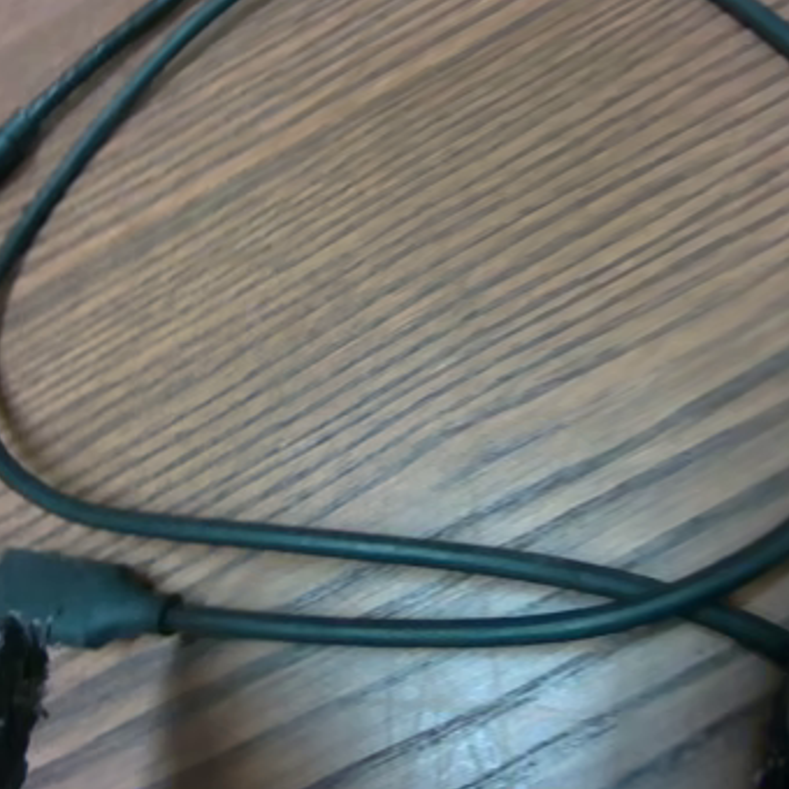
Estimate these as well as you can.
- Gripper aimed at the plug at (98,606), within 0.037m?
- nope
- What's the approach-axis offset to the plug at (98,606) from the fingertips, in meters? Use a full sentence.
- The fingertips would draw level with the plug at (98,606) after a forward move of 0.023m.
